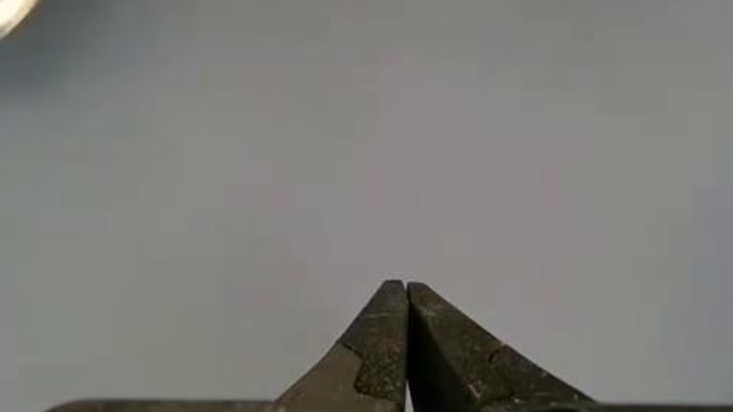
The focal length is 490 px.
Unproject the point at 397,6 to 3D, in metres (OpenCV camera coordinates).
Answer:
(0.013, -0.086, 0.216)

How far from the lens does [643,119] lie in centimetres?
23.5

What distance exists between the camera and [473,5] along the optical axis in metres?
0.220

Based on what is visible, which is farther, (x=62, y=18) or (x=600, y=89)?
(x=600, y=89)

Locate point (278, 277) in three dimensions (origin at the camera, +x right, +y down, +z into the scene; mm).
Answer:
(-40, 32, 219)

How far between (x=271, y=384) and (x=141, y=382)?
58 millimetres

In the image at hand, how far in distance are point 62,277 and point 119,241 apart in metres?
0.029

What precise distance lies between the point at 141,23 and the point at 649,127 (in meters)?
0.234

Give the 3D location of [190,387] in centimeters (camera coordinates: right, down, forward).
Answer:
(-8.0, 8.2, 21.8)

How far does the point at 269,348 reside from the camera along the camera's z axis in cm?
22.1

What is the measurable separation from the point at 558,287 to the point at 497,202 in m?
0.053

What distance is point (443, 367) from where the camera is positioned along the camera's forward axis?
0.069 m

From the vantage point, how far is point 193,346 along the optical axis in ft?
0.710

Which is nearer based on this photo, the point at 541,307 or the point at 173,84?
the point at 173,84

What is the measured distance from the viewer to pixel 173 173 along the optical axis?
21.0 cm

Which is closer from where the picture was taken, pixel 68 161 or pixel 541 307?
pixel 68 161

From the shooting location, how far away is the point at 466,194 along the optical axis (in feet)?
0.751

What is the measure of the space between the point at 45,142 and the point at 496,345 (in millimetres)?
206

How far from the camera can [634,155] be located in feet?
0.776

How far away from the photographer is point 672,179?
24.0 centimetres

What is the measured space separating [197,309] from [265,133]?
8.3 cm
